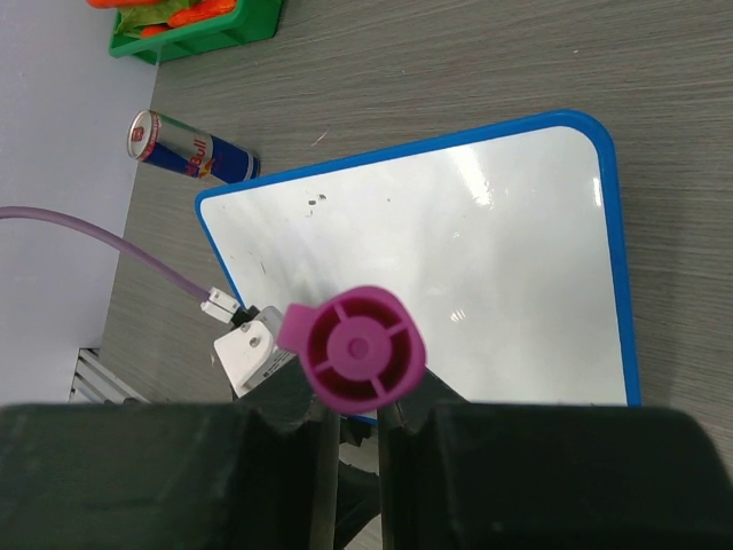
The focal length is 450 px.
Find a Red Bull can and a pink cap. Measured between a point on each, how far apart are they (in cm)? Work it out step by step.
Red Bull can: at (164, 142), depth ≈ 44.1 cm
Pink cap: at (357, 344), depth ≈ 6.9 cm
Difference across the image ≈ 24.5 cm
Depth difference = 44.1 − 6.9 = 37.2 cm
Distance = √(difference across the image² + depth difference²) = √(24.5² + 37.2²) = 44.5 cm
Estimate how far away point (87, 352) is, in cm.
77.4
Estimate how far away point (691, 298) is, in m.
0.264
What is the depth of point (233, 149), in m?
0.502
